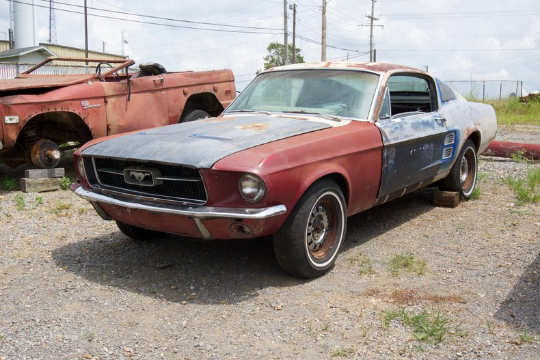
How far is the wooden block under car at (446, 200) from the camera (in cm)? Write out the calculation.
Edges: (432, 198), (459, 200)
Real size ≈ 29.9 cm
Apparent size = √((459 - 432)² + (200 - 198)²) = 27 px
Focal length ≈ 580 px
Depth = focal length × real size / apparent size = 580 × 29.9 / 27 = 642.3 cm
